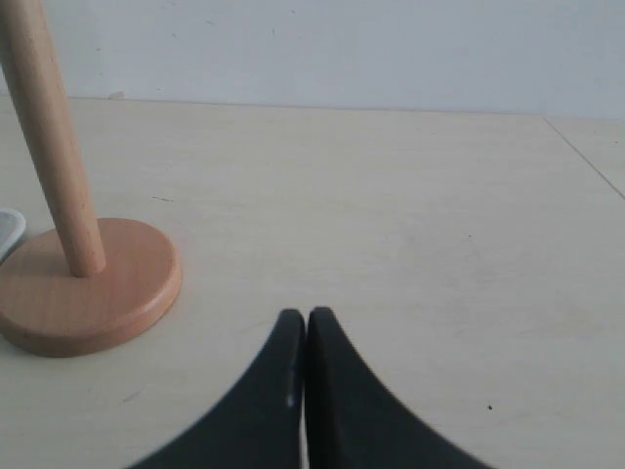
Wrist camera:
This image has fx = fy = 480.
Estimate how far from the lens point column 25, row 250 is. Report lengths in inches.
14.4 inches, roughly.
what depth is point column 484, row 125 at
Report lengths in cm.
Roughly 64.7 centimeters from the viewpoint.
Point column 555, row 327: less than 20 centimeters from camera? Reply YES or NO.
NO
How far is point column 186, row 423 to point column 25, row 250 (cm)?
Roughly 19.3 centimeters.
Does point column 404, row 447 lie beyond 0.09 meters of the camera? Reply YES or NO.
NO
